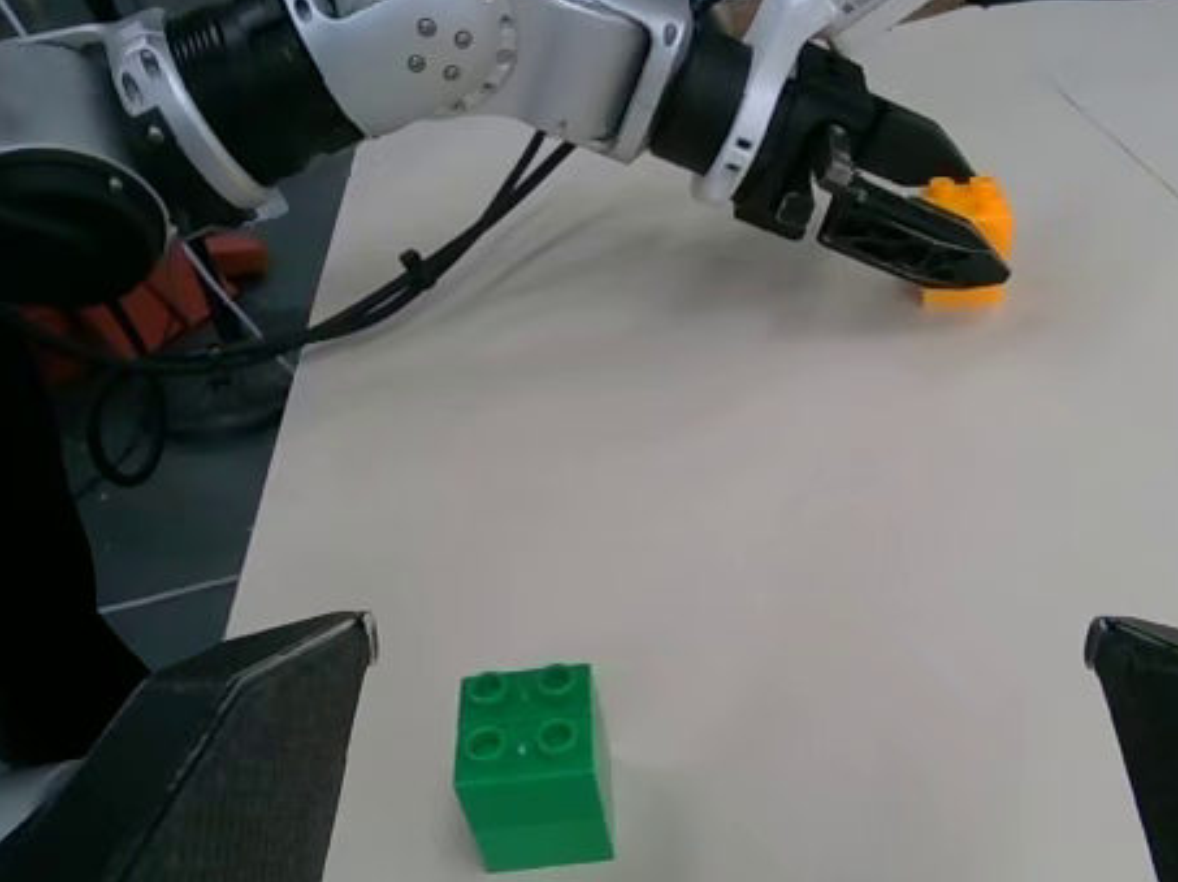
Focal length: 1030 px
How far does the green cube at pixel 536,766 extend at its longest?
approx. 1.8 in
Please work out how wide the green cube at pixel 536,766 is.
approx. 1.3 in
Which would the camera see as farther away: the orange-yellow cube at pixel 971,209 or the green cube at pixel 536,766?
the orange-yellow cube
